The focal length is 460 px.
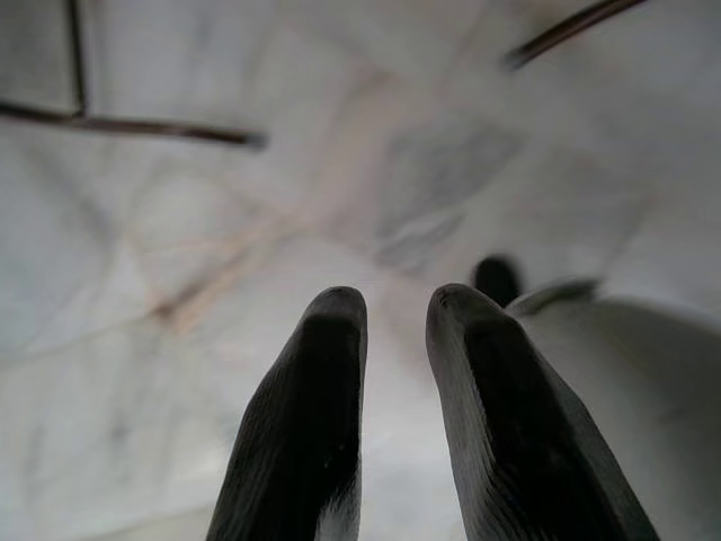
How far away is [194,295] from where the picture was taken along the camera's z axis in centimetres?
75.3

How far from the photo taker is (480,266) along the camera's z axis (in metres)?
0.645

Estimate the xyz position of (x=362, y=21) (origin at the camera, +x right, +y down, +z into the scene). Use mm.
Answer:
(-5, -413, 766)

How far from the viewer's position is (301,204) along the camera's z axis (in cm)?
71.8

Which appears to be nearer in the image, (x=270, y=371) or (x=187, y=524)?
(x=270, y=371)

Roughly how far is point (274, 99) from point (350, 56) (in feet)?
0.473

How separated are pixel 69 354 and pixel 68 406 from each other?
92mm

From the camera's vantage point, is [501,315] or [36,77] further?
[36,77]

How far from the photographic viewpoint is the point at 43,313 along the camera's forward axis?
82.0 cm

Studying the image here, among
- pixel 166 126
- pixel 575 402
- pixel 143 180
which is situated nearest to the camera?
pixel 575 402

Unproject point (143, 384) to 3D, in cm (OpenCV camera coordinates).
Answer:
(-37.4, 19.4, 78.0)

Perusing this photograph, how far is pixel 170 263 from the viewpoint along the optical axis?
766mm

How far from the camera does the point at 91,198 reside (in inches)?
31.54

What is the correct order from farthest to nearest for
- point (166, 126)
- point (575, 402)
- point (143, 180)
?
point (143, 180)
point (166, 126)
point (575, 402)

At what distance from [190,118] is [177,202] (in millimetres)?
144

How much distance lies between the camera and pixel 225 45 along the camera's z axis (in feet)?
2.564

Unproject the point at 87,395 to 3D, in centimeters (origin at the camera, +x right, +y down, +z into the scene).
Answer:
(-48.6, 21.8, 80.5)

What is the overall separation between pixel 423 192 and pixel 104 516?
77.8 cm

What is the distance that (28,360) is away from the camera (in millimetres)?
828

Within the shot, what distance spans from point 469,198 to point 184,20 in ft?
1.906

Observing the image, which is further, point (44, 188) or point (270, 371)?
point (44, 188)

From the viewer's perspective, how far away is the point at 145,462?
78.6 centimetres

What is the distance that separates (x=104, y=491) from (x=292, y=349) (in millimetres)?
938
